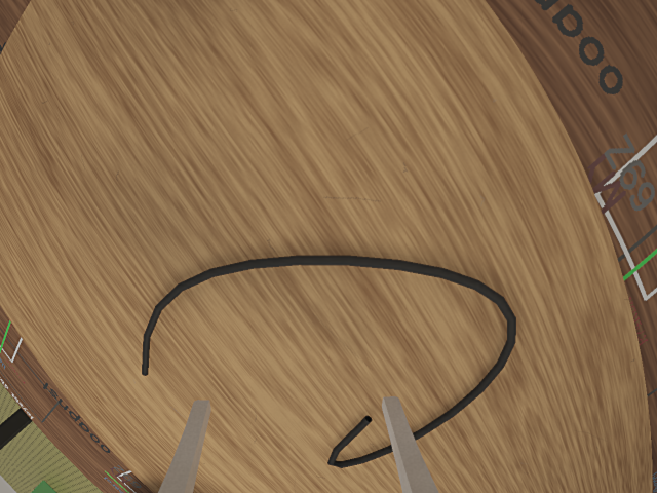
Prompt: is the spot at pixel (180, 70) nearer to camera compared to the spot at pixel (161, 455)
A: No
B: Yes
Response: B

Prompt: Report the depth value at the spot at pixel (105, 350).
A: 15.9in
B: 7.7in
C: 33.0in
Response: B

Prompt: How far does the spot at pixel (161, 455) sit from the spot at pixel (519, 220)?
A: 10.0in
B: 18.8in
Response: A

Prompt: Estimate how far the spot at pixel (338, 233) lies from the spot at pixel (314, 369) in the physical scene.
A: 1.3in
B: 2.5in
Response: B

